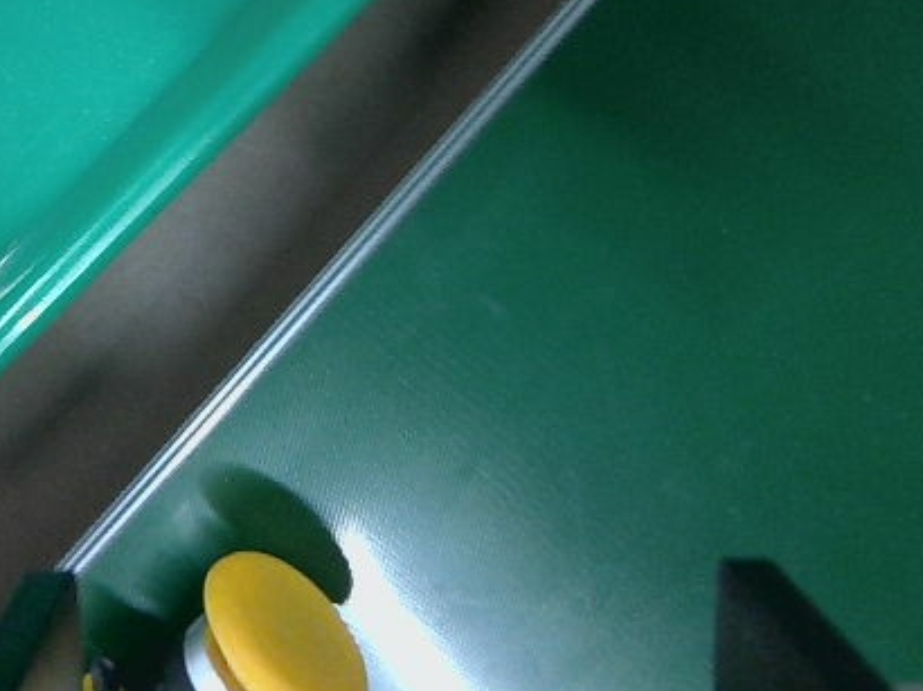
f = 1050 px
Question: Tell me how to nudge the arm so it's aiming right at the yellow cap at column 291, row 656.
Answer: 1.6 cm left and 3.2 cm down in the gripper's frame.

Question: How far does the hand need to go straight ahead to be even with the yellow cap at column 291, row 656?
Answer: 3.8 cm in the pointing direction.

